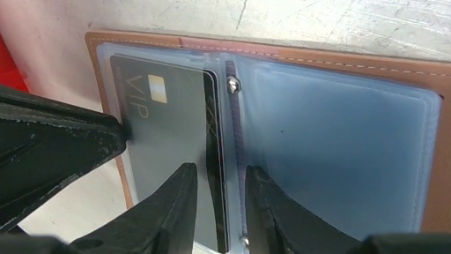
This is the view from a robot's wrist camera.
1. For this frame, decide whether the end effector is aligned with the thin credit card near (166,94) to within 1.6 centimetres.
No
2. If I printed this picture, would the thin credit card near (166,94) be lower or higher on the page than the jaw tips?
Higher
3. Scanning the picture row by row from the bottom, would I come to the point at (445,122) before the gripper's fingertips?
No
